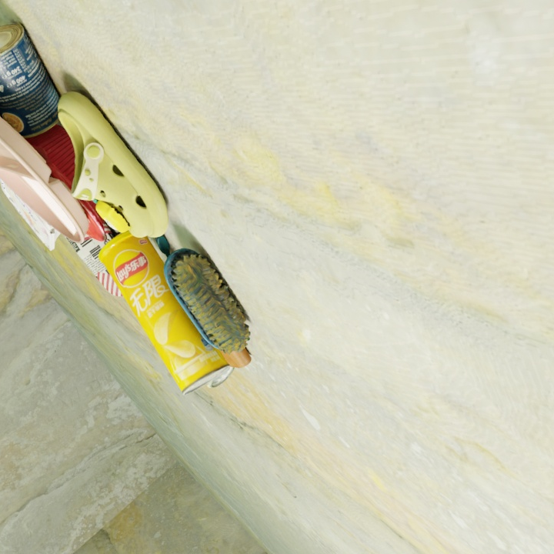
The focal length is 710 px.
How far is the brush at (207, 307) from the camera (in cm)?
83.8
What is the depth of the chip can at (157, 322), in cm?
89.5
